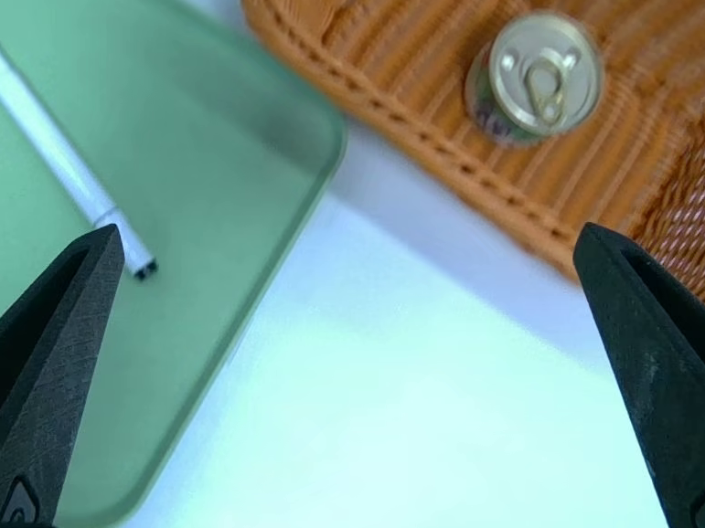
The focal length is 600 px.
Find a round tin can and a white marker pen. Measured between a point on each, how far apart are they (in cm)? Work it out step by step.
Round tin can: pixel (536, 71), depth ≈ 31.5 cm
White marker pen: pixel (16, 97), depth ≈ 29.8 cm
Offset in the image plane ≈ 27.0 cm
Depth offset = 31.5 - 29.8 = 1.7 cm
Straight-line distance = √(offset in the image plane² + depth offset²) = √(27.0² + 1.7²) = 27.1 cm
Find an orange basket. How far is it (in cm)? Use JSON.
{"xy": [703, 163], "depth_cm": 35.6}
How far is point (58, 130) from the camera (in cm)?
30.1
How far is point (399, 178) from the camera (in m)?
0.35
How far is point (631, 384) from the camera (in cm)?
9.7
